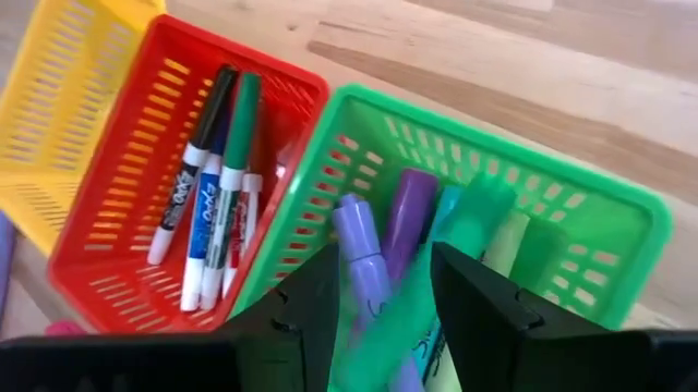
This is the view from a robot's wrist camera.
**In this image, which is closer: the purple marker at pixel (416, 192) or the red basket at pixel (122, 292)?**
The purple marker

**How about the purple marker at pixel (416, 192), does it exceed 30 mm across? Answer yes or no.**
No

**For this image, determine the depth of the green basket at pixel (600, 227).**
110 mm

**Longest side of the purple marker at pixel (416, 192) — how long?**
45 mm

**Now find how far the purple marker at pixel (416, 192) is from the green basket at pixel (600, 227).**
65 mm

